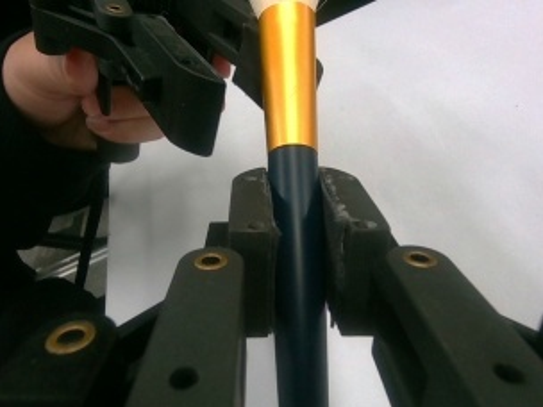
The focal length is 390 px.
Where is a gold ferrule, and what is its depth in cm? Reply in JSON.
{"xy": [286, 20], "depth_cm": 9.7}
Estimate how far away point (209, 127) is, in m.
0.102
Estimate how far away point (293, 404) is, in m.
0.086
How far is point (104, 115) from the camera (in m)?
0.180
